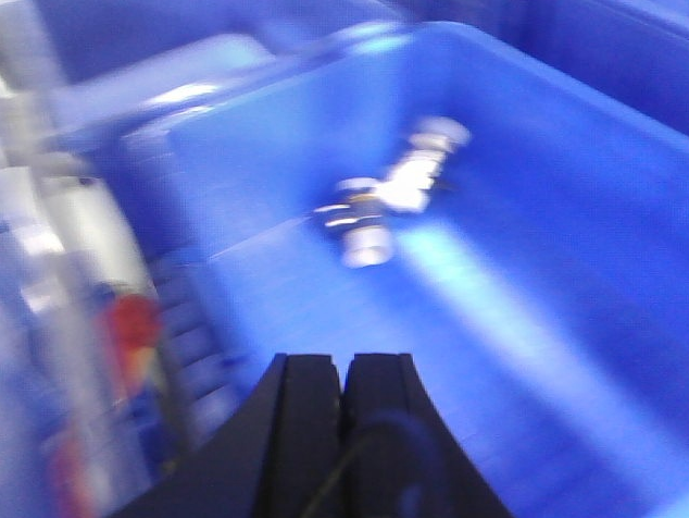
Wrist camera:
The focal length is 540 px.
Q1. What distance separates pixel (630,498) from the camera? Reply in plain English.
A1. About 34.5 cm.

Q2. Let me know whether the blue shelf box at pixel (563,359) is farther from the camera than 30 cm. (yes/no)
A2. Yes.

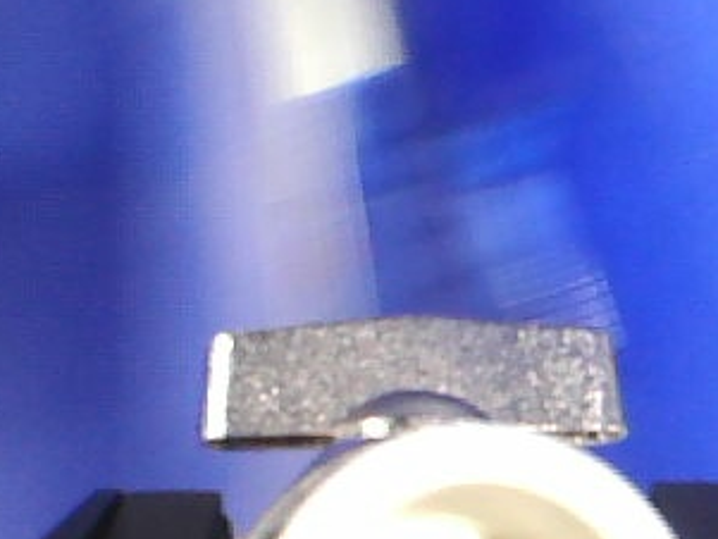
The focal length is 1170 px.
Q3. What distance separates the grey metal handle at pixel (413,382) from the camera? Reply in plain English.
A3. About 11.5 cm.

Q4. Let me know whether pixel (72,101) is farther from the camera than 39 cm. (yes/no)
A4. Yes.

